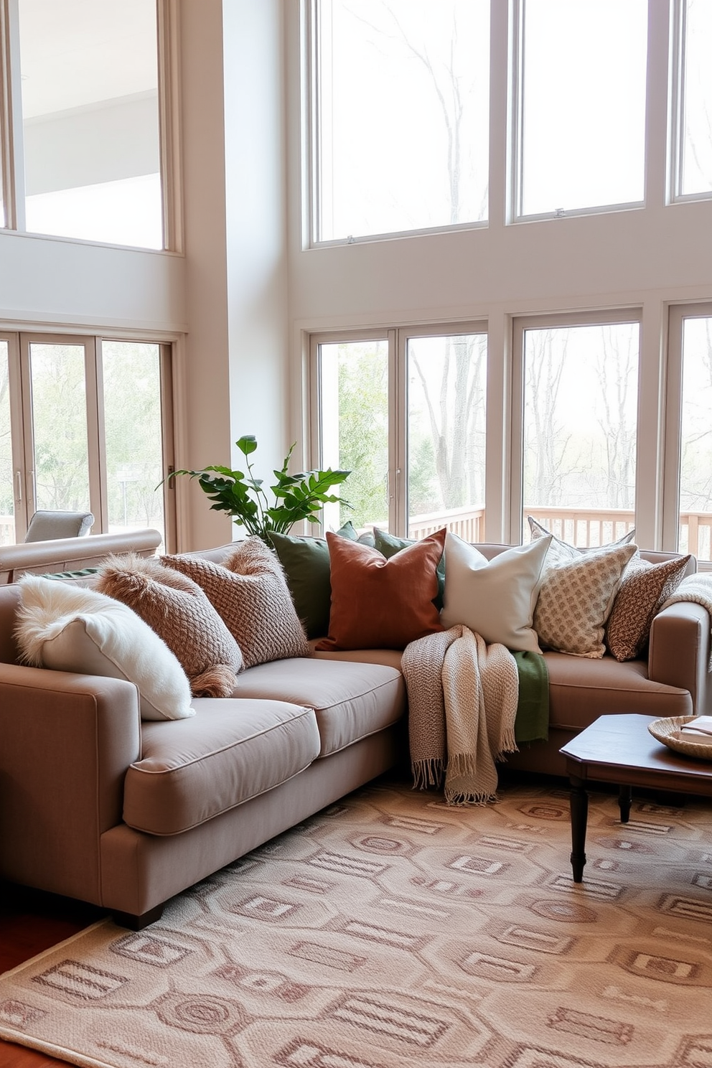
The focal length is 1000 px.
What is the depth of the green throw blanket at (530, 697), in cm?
363.7
